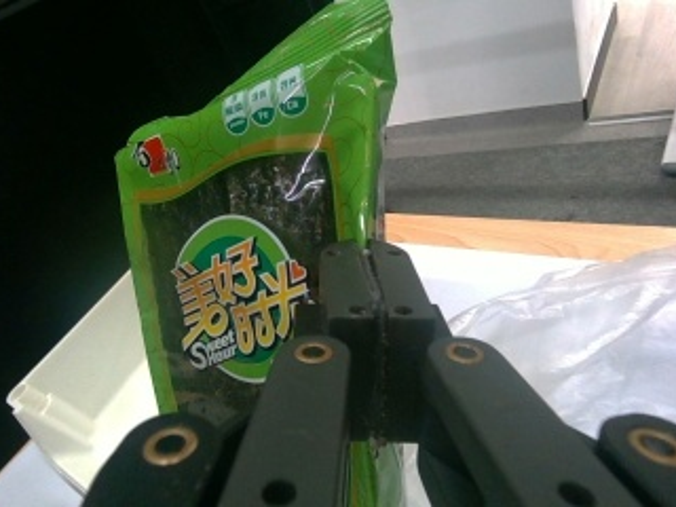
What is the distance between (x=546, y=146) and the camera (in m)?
1.538

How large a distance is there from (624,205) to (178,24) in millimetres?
1333

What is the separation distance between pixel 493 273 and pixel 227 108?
11.47 inches

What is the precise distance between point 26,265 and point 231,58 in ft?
2.685

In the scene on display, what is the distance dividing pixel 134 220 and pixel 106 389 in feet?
1.089

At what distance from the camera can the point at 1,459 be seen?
106.0 cm

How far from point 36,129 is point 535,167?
140.3cm

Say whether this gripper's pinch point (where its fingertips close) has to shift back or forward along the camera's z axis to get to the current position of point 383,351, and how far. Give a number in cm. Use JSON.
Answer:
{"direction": "back", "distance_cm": 3.1}

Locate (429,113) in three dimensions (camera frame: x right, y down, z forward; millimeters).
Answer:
(370, -568, 1865)

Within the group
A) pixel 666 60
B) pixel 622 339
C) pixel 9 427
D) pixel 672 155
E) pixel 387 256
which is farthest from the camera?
pixel 666 60

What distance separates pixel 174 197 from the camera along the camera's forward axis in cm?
16.0

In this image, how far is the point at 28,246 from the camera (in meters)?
1.067

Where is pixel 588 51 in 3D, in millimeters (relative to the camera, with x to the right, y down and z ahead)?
(847, -684, 1573)

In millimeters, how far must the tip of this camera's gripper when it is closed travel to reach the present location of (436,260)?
309

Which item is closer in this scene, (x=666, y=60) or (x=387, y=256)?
(x=387, y=256)

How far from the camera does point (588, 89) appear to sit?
1.593 metres

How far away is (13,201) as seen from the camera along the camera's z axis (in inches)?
40.67

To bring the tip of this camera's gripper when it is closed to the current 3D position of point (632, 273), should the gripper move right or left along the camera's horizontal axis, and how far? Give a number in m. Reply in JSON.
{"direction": "right", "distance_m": 0.128}

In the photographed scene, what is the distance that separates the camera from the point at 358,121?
119 mm

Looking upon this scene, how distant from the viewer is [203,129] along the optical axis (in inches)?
5.83

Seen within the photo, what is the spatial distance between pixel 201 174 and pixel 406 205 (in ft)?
4.859

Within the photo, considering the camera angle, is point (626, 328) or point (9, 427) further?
point (9, 427)

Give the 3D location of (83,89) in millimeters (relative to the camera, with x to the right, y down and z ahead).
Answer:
(-643, -414, 1131)

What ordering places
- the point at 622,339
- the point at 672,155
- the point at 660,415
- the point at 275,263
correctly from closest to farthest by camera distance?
the point at 275,263 < the point at 622,339 < the point at 660,415 < the point at 672,155

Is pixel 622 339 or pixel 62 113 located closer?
pixel 622 339

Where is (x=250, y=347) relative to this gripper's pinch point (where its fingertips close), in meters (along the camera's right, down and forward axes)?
(-0.034, 0.024, 0.037)

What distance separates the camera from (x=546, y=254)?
0.389m
